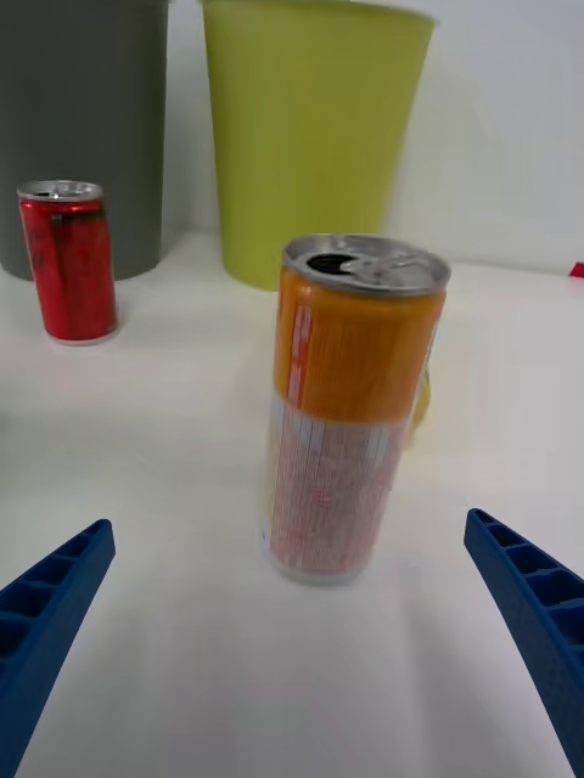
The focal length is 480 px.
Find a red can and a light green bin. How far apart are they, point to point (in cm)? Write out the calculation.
Red can: at (67, 261), depth ≈ 31.4 cm
Light green bin: at (312, 128), depth ≈ 37.8 cm
Gap across the image ≈ 20.6 cm
Depth gap = 37.8 − 31.4 = 6.4 cm
Total distance = √(gap across the image² + depth gap²) = √(20.6² + 6.4²) = 21.6 cm
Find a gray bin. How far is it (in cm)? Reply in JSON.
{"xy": [80, 122], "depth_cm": 36.5}
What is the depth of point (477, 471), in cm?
27.4
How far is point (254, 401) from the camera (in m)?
0.312
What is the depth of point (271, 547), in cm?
20.2
